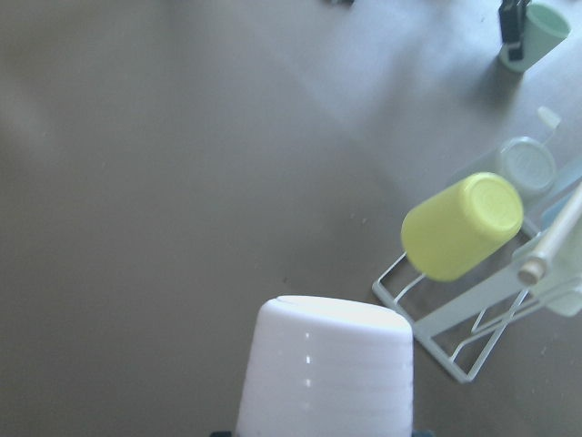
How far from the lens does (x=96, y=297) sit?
381mm

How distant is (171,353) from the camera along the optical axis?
0.373m

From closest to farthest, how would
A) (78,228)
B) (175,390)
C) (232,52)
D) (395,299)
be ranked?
(175,390) → (78,228) → (395,299) → (232,52)

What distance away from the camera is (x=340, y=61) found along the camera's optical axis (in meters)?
0.633

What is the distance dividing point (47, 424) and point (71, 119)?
30.9cm

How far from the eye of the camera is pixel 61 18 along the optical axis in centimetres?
53.2

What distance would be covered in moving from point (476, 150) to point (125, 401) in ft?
1.780

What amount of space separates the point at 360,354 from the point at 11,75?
53.3cm

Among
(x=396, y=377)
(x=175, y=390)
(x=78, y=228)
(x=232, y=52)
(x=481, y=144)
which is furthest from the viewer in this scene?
(x=481, y=144)

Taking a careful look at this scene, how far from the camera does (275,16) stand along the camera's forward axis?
644mm

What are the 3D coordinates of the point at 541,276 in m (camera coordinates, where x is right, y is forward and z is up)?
(0.178, 0.300, -0.039)

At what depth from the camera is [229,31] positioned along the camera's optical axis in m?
0.601

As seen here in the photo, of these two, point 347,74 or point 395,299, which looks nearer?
point 395,299

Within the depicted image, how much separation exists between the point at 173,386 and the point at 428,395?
24.1cm

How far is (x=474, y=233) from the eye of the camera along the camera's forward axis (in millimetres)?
322

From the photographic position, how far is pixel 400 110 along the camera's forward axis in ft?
2.009

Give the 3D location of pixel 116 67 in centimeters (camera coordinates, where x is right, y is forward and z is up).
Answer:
(-21.4, 51.7, 18.7)

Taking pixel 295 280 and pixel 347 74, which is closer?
pixel 295 280

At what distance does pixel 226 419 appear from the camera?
359 millimetres

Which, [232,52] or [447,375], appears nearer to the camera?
[447,375]

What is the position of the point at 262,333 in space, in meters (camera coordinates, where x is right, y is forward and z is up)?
(-0.008, 0.123, -0.033)

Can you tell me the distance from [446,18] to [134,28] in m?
0.546

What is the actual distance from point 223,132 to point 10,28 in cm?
28.5
